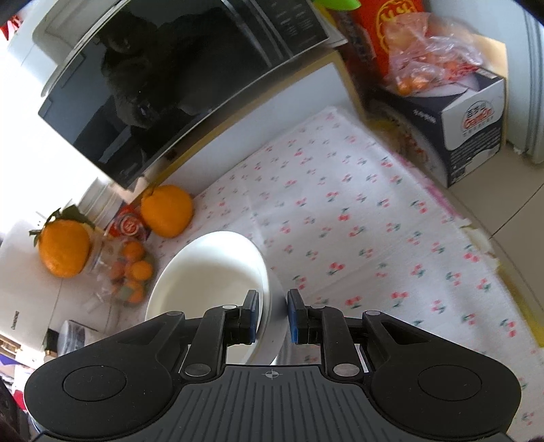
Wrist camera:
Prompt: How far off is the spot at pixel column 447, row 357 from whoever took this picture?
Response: about 5.3cm

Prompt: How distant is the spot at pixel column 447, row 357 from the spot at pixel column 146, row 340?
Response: about 9.1cm

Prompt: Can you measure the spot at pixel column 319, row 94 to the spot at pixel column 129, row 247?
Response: about 44.5cm

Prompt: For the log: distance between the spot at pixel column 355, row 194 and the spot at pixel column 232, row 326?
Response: about 24.3cm

